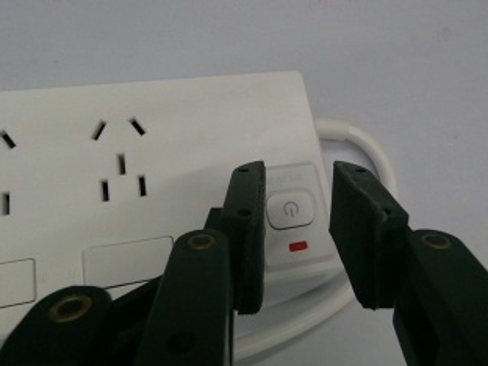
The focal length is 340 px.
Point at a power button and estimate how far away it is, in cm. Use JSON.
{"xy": [290, 207], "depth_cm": 12.7}
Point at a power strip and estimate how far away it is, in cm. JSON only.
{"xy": [88, 168], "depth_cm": 12.1}
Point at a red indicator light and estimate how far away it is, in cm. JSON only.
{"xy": [296, 246], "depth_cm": 12.4}
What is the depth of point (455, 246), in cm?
7.2
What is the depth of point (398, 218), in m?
0.076
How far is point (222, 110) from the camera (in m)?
0.136
